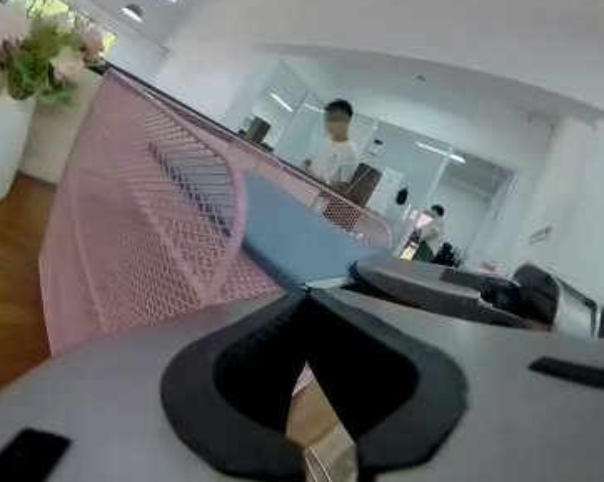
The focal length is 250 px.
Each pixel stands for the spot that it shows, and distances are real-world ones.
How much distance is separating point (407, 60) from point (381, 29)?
1.377 ft

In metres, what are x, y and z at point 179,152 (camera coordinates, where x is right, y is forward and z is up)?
(-0.057, 0.104, 0.038)

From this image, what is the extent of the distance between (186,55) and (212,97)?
2.073 m

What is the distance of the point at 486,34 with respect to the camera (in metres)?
1.082

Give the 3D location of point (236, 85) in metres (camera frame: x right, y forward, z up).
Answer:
(-0.912, 2.860, 2.021)

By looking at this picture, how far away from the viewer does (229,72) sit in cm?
297.2

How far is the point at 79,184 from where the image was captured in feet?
0.634

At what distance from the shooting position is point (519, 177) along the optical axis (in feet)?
7.937

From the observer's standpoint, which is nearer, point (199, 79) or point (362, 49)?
point (362, 49)

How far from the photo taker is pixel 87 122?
0.705 ft

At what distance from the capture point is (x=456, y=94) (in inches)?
107.15

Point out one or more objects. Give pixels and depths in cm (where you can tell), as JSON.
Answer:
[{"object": "notebook", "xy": [287, 232]}, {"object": "organizer", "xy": [140, 225], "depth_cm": 11.7}]

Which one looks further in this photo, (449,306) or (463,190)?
(463,190)

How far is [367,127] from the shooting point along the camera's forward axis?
3615 millimetres

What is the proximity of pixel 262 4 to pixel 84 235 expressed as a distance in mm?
4011

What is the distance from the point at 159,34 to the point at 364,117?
5.346m

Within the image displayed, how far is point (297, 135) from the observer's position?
13.348 ft

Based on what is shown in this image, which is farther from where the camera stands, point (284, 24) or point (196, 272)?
point (284, 24)
